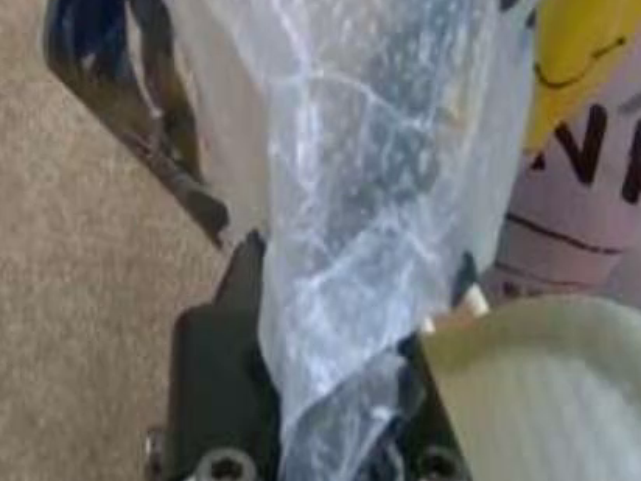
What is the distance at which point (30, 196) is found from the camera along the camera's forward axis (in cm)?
41.9

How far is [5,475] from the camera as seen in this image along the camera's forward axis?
0.346m

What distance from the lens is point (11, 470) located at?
349mm

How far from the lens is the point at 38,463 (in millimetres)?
355

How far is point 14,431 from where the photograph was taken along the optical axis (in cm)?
35.7

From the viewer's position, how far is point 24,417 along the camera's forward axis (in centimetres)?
36.2

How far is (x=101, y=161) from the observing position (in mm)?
447
